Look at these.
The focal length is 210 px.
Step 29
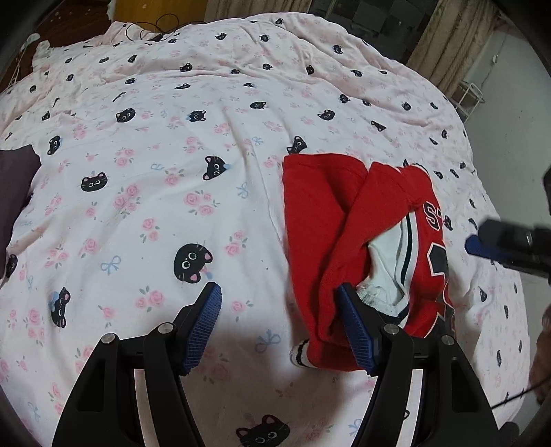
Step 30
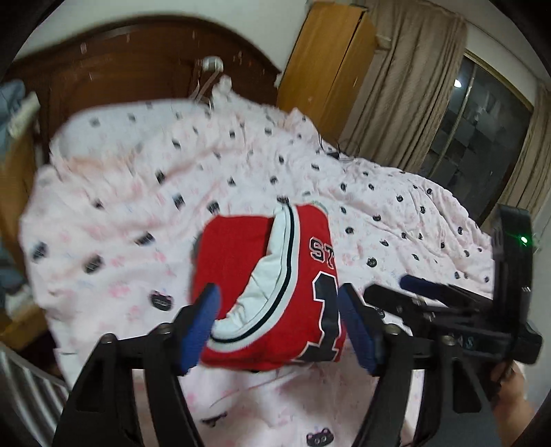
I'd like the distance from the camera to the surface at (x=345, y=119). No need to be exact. 172 centimeters
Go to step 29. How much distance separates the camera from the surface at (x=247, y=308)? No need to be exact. 14 centimeters
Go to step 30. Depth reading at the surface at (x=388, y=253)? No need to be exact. 54 centimeters
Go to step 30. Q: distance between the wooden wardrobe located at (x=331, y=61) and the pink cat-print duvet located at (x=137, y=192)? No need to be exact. 147 centimeters
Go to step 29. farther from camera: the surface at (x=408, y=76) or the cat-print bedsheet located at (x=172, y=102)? the surface at (x=408, y=76)
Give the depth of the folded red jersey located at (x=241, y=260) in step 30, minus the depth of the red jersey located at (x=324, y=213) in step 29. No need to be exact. 6 centimeters
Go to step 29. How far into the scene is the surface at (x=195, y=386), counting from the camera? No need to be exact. 10 centimeters
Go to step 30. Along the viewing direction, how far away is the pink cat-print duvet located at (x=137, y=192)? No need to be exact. 33 centimeters
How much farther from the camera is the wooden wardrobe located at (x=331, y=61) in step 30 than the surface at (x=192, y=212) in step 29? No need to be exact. 90 centimeters
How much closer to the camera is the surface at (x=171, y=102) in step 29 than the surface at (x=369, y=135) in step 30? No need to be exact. 140 centimeters
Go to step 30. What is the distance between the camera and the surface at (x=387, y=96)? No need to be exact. 142 centimeters
